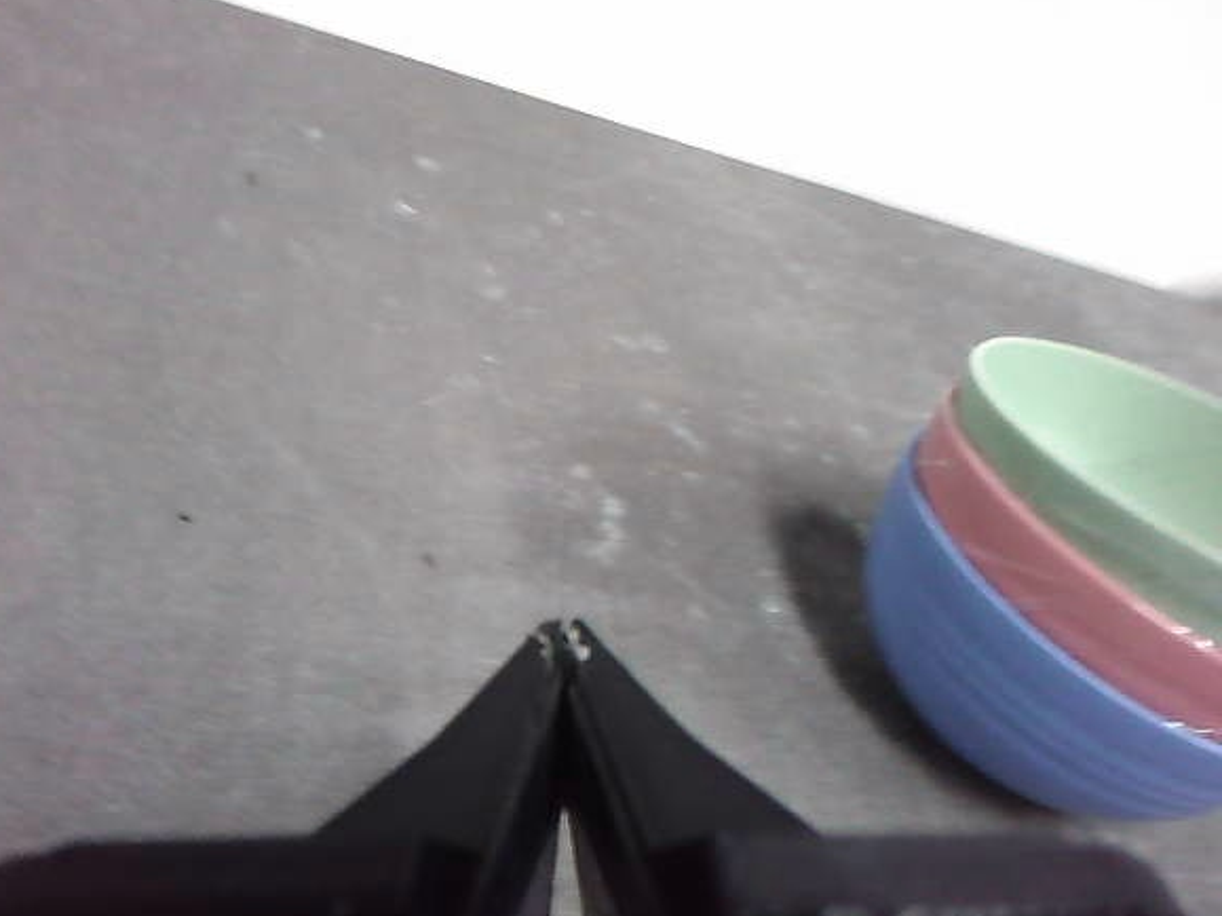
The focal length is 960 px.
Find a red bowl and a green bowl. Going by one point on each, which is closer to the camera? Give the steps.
Red bowl: at (1144, 653), depth: about 24.3 cm
Green bowl: at (1111, 446), depth: about 35.0 cm
Compare the depths: 24.3 < 35.0
Answer: red bowl
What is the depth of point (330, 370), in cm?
37.5
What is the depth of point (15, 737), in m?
0.219
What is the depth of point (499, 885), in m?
0.083
